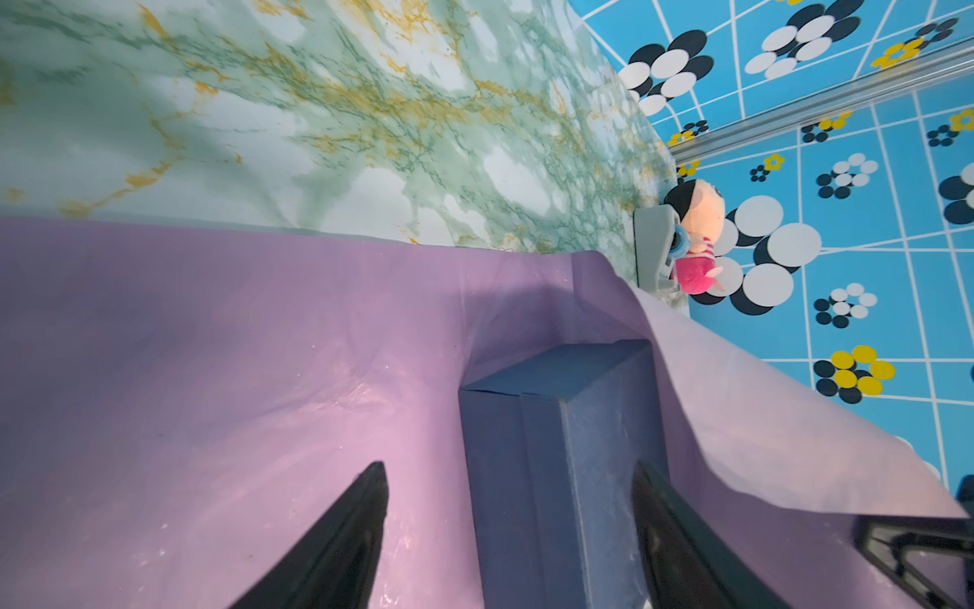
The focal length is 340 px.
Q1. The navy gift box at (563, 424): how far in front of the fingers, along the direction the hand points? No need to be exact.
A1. 5 cm.

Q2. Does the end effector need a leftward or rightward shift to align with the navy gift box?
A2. Right.

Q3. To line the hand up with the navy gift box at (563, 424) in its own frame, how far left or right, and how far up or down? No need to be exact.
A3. Right: 3 cm, down: 4 cm.

